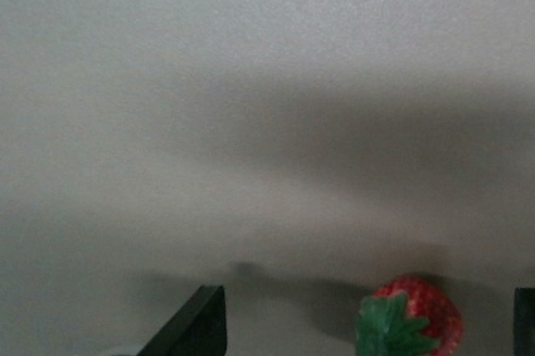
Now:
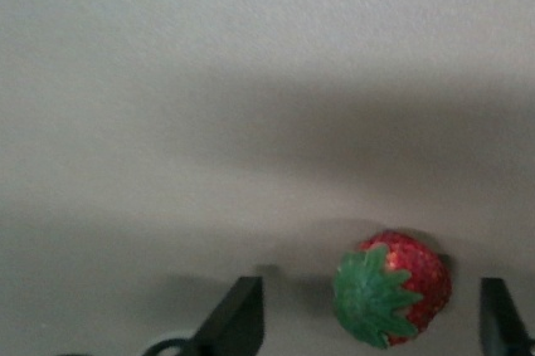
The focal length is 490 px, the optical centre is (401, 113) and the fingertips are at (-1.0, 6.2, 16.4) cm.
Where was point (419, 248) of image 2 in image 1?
[436, 295]
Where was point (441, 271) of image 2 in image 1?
[456, 314]
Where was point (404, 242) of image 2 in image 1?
[423, 288]
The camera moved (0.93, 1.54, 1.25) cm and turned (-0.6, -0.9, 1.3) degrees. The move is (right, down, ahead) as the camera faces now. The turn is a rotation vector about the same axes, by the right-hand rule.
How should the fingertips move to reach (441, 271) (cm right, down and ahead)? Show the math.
Match in image 1: (456, 314)
Lens distortion: small
Corrected for the turn = (456, 314) rotated by (0.6, 0.9, -1.3) degrees = (468, 307)
Parallax in y = 307 − 271 = 36 px
Pixels from centre = 307 − 113 = 194 px
Depth = (focal length × move down − pixels from centre × move ahead) / parallax = (490 × 1.54 − 194 × 1.25) / 36 = (754.6 − 242.5) / 36 = 512.1 / 36 = 14.2 cm
Right of the camera = (x − centre x) × depth / focal length = (441 − 401) × 14.2 / 490 = 1.2 cm
Down from the camera = (y − centre y) × depth / focal length = (271 − 113) × 14.2 / 490 = 4.6 cm
From the fingertips = (right, down, depth) − fingertips = (1.2, 4.6, 14.2) − (-1.0, 6.2, 16.4) = (2.2, -1.6, -2.2) cm
Would the fingertips close on that exact spot? maybe
